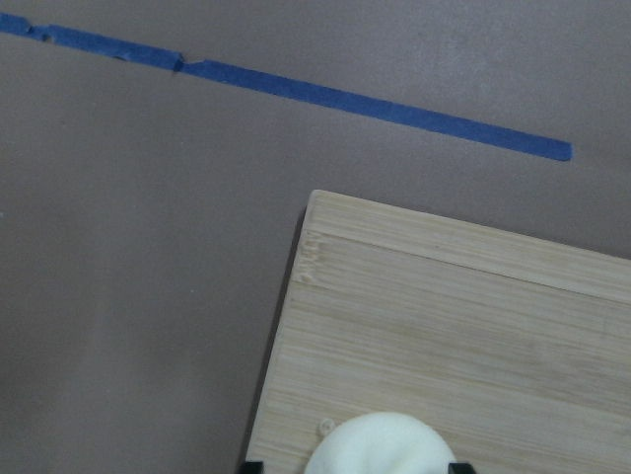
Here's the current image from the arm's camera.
For the spot at pixel [559, 98] and the spot at pixel [394, 429], which is farther from the camera?
1: the spot at pixel [394, 429] 2: the spot at pixel [559, 98]
2: the spot at pixel [559, 98]
Depth reading at the spot at pixel [152, 346]?
1: 0.135 meters 2: 0.089 meters 3: 0.314 meters 4: 0.206 meters
4: 0.206 meters
How much distance separates the camera from the spot at pixel [86, 376]?
1: 0.406 meters 2: 0.204 meters 3: 0.102 meters
2: 0.204 meters
